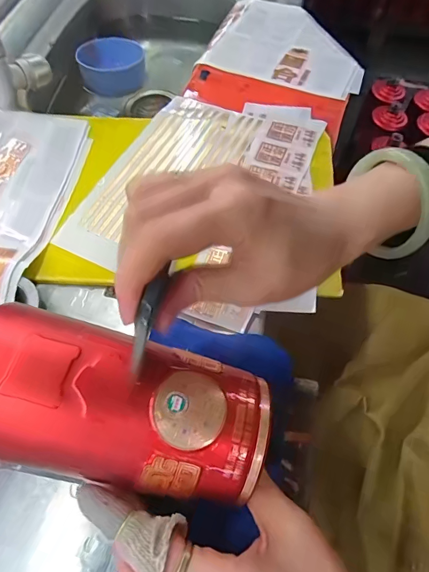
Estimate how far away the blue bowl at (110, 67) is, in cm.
61.4
